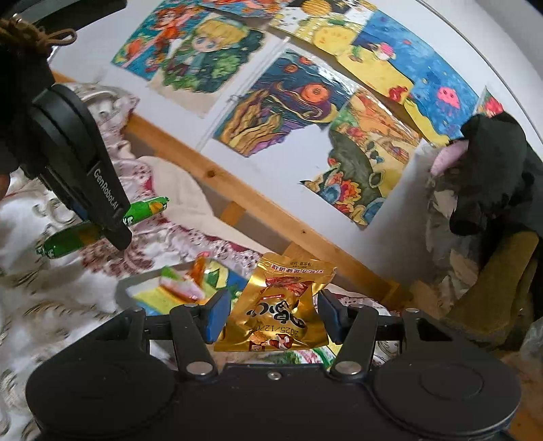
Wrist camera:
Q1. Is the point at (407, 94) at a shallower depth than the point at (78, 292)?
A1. No

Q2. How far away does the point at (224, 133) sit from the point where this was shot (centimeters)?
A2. 68.6 cm

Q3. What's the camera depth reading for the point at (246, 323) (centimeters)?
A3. 12.6 cm

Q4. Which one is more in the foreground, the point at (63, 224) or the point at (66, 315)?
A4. The point at (66, 315)

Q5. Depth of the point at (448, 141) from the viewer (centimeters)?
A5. 67.4 cm

